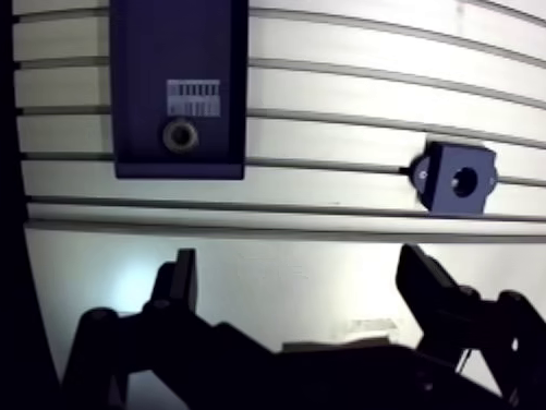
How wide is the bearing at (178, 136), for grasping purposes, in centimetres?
approx. 3.3 centimetres
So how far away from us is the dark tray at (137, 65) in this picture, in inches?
approx. 14.8 inches
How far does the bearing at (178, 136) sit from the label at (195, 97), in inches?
approx. 1.6 inches
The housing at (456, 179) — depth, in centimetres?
approx. 42.4 centimetres
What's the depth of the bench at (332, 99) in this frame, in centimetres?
approx. 39.6 centimetres
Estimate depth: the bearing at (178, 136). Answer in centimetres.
approx. 40.0 centimetres
